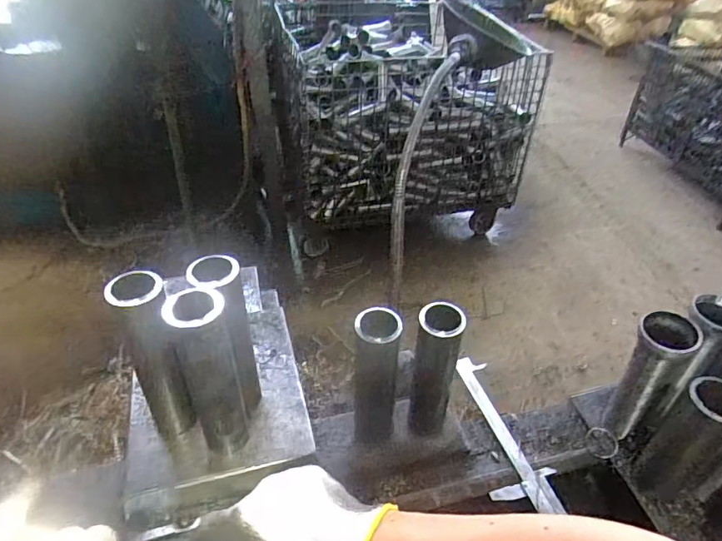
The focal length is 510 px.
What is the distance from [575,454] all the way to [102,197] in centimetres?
213.3

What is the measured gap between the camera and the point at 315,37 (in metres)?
2.702

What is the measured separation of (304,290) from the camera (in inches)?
84.13

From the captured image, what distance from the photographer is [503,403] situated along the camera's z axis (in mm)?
1743

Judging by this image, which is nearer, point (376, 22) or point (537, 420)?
point (537, 420)

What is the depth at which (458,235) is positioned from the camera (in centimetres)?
231.0

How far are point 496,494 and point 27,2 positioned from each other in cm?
233.8

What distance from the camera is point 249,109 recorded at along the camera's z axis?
6.817 ft

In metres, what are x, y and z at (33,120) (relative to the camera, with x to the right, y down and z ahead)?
(-1.284, -0.591, 2.061)

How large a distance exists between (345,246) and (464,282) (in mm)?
541

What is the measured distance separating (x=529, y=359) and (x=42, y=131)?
2095 mm

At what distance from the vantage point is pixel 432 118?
1.888 m

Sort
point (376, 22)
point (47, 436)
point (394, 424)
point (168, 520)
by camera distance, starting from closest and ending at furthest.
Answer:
point (168, 520) < point (394, 424) < point (47, 436) < point (376, 22)

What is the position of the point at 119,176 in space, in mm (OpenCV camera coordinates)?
(-999, -392, 2160)

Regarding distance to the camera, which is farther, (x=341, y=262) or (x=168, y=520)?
(x=341, y=262)

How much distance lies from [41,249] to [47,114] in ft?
1.833

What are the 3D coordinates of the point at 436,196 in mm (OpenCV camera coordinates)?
(311, -301, 2076)

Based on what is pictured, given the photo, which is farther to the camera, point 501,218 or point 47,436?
point 501,218

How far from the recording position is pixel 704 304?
0.544 metres

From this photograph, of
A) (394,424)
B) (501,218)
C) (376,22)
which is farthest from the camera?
(501,218)

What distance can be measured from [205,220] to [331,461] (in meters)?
1.843

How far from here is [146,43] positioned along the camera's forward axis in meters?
1.965

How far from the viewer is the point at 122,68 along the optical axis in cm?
201.7
